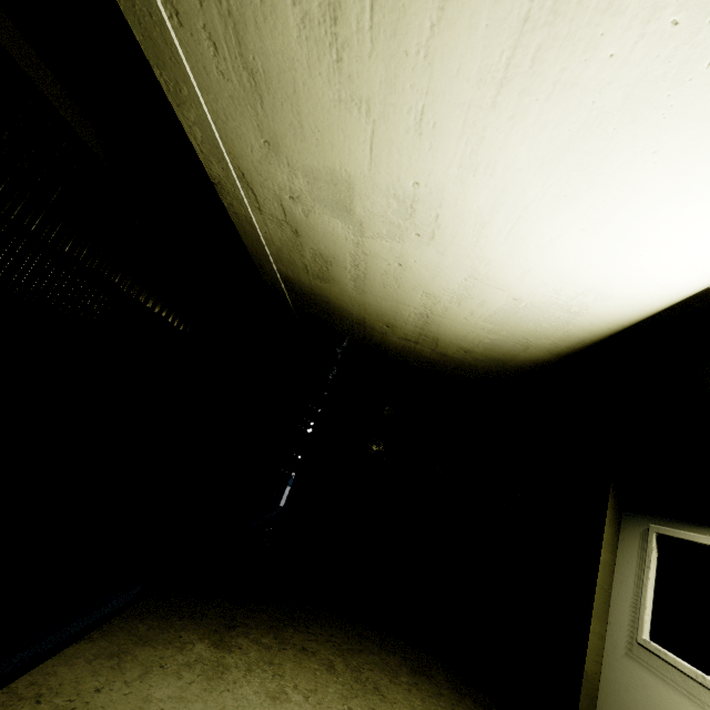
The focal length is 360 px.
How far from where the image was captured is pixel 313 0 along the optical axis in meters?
1.52

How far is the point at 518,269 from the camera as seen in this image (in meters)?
2.68

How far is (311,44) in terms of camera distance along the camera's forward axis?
1.69 m

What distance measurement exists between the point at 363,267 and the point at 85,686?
3.56m

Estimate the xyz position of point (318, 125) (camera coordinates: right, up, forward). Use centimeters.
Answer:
(-21, 136, 211)

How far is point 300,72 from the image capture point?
1.84m

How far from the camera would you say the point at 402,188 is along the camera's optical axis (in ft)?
7.64

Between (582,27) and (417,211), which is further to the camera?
(417,211)

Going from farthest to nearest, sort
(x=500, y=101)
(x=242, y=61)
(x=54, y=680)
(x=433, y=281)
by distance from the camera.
(x=433, y=281)
(x=54, y=680)
(x=242, y=61)
(x=500, y=101)

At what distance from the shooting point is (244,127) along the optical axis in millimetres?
2314

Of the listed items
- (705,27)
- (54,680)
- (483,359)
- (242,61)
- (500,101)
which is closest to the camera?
(705,27)

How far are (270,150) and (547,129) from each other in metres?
1.70

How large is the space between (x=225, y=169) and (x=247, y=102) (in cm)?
74

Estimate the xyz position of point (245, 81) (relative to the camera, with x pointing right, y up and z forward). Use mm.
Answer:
(-616, 1541, 2000)

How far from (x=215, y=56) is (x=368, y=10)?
94 centimetres

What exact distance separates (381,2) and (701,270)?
227 centimetres

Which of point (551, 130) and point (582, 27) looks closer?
point (582, 27)

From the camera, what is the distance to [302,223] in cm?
311

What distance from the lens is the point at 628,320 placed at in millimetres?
2785

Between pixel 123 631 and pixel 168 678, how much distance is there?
1.87 ft

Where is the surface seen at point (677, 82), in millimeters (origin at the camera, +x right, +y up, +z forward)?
(1231, 1041, 1356)

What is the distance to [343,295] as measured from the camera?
421cm
